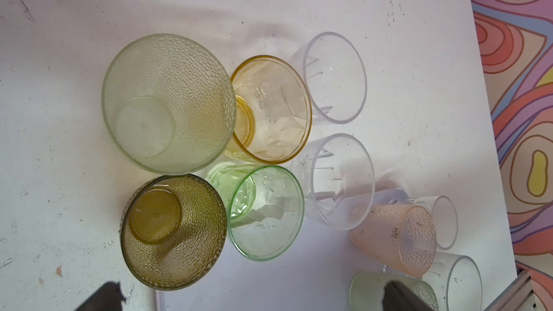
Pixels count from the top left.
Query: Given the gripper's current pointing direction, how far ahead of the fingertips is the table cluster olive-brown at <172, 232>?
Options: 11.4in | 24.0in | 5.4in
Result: 5.4in
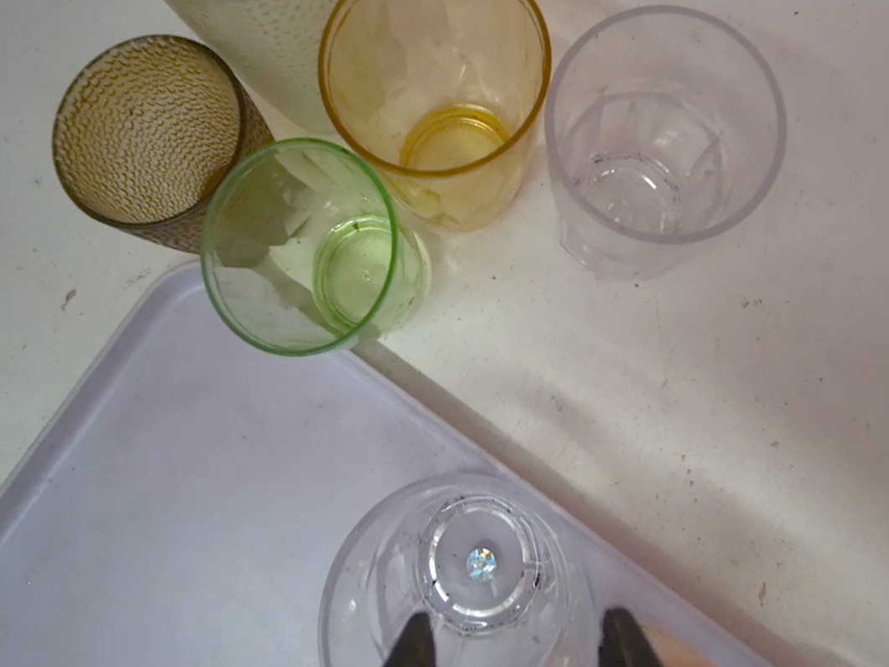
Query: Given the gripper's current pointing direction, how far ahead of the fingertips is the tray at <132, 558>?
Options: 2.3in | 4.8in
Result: 4.8in
